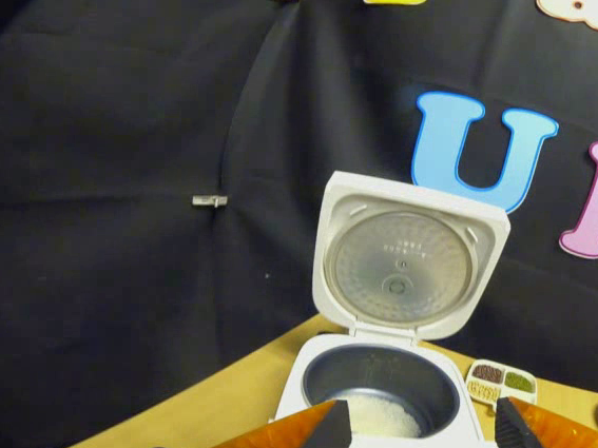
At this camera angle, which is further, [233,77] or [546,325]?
[233,77]

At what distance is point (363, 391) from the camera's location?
1.534ft

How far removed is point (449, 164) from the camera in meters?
0.702

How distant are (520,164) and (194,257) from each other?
2.907 ft

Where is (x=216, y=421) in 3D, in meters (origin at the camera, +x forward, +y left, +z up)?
(0.436, 0.160, -0.331)

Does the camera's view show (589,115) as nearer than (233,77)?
Yes

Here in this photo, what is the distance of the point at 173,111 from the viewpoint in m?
0.772

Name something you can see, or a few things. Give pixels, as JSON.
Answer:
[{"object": "open rice cooker", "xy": [386, 434]}]

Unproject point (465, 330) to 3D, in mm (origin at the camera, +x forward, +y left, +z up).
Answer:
(702, -390, -296)

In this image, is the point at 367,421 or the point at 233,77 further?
the point at 233,77

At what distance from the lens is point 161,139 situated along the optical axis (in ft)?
2.554

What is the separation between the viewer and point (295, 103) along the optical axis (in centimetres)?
89.3

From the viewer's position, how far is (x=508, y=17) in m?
0.557

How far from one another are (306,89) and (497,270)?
732 millimetres

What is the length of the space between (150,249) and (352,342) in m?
0.620

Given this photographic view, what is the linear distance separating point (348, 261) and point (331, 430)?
33.0 cm

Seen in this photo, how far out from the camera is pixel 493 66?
1.993 ft

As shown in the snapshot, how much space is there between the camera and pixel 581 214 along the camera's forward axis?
53.3 cm
